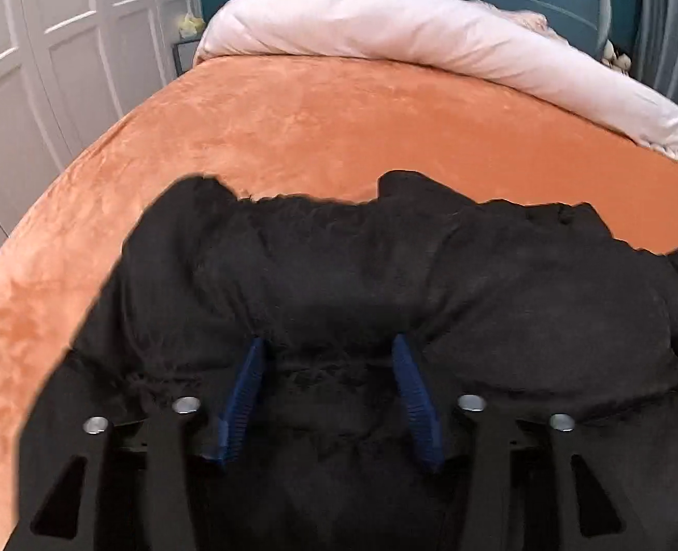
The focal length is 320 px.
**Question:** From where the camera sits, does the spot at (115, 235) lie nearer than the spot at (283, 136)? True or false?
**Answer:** True.

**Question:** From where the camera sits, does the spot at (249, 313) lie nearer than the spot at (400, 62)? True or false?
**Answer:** True.

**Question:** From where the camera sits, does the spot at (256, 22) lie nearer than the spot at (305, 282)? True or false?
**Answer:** False.

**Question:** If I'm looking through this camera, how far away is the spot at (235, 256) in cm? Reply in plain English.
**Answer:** The scene depth at the spot at (235, 256) is 14.2 centimeters.

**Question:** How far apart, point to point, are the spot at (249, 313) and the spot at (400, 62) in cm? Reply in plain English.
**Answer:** Measured in 3D, the distance from the spot at (249, 313) to the spot at (400, 62) is 79.4 centimeters.

